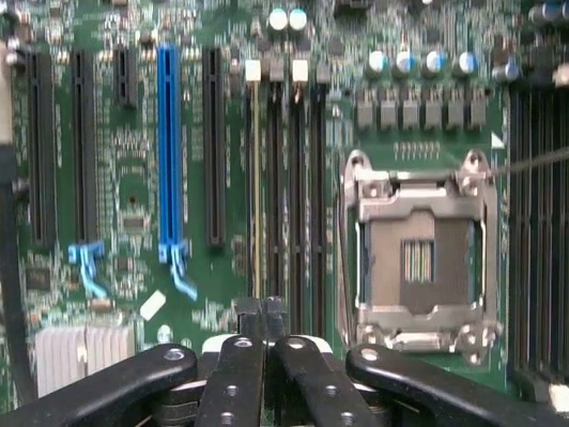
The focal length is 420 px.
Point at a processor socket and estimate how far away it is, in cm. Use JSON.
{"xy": [425, 288], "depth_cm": 19.7}
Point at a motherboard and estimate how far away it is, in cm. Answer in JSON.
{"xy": [271, 126], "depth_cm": 19.6}
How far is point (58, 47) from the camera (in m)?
0.200
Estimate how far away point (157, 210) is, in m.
0.201
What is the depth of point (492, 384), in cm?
20.0
